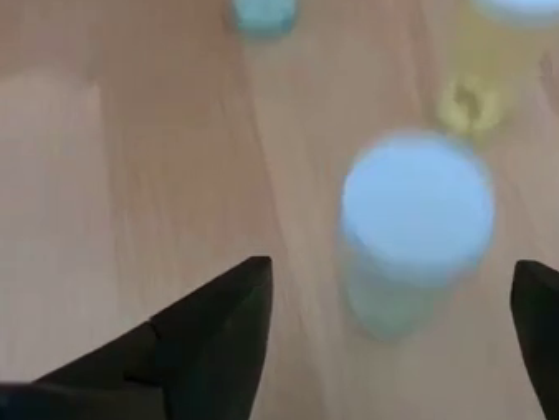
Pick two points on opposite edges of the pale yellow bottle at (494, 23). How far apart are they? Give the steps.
Real span ≈ 2.3 cm
Edges: (458, 17), (556, 35)
Apparent span = √((556 - 458)² + (35 - 17)²) = 100 px
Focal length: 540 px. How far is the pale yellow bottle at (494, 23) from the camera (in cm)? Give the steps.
Depth = focal length × real span / apparent span = 540 × 2.3 / 100 = 12.4 cm
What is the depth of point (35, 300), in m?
0.14
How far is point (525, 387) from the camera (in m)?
0.14
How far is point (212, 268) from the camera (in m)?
0.15
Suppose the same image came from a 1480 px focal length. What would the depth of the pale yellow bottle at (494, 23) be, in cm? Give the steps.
Depth = focal length × real span / apparent span = 1480 × 2.3 / 100 = 34.0 cm
